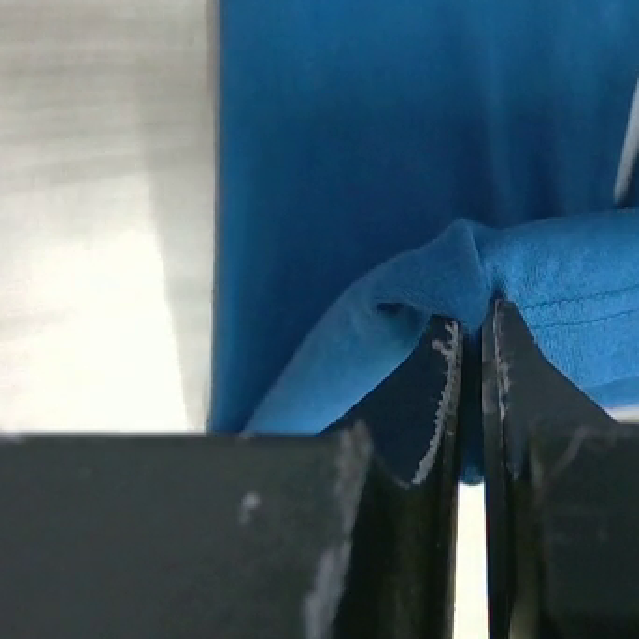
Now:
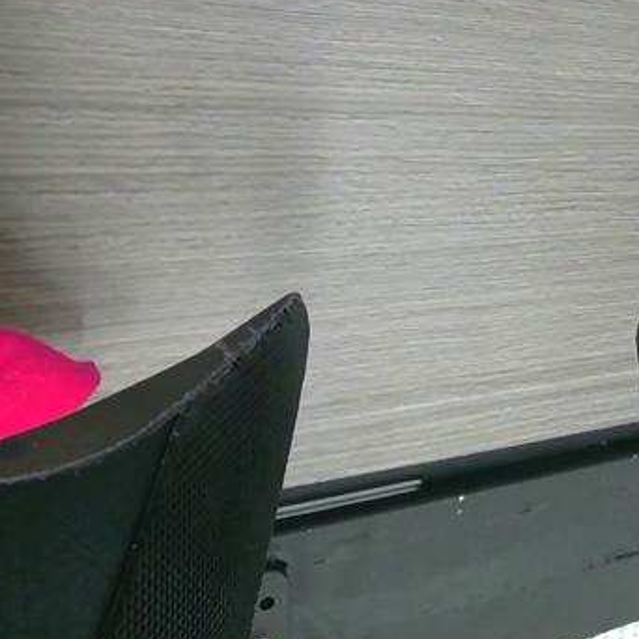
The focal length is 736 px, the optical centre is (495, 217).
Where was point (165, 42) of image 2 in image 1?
out of view
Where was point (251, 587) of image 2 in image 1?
on the gripper
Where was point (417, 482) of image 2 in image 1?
out of view
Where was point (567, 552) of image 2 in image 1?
out of view
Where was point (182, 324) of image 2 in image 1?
out of view
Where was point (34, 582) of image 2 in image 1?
on the gripper
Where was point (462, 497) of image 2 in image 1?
out of view
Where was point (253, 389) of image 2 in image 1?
on the gripper
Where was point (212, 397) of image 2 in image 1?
on the gripper
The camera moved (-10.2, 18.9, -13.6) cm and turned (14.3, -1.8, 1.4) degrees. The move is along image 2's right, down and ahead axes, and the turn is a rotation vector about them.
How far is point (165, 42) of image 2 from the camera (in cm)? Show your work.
In image 1: out of view, so can't triangulate
Depth ~ 26.4 cm
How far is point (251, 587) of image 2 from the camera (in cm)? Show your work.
In image 1: it moves with the camera, so can't triangulate
Depth ~ 10.9 cm
